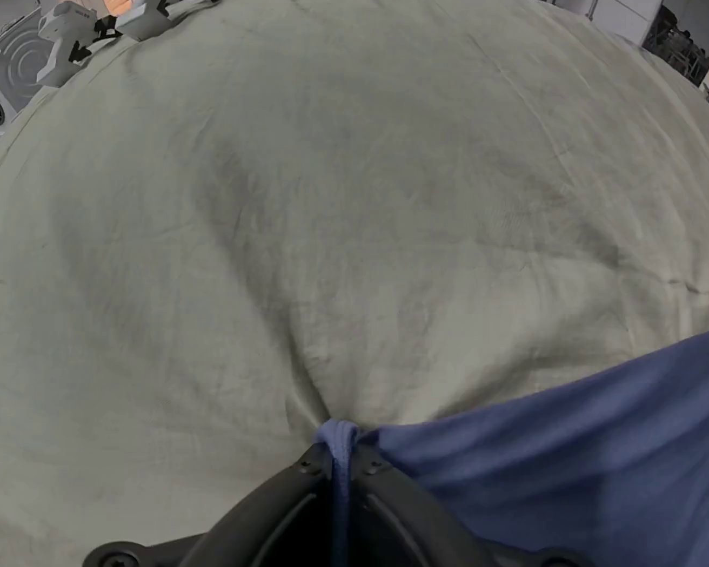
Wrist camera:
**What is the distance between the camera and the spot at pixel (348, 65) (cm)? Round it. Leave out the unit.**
21

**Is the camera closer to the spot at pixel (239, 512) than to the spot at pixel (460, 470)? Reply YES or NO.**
YES

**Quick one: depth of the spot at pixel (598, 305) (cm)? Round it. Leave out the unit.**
12

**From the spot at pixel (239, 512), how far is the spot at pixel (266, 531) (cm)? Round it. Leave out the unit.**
1

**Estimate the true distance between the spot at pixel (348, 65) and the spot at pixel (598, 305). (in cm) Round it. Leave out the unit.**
25

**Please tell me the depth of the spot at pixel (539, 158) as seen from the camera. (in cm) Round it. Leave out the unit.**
17

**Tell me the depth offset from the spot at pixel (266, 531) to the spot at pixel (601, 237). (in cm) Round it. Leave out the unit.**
9

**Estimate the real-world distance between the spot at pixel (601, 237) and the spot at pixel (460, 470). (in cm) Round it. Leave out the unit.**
15

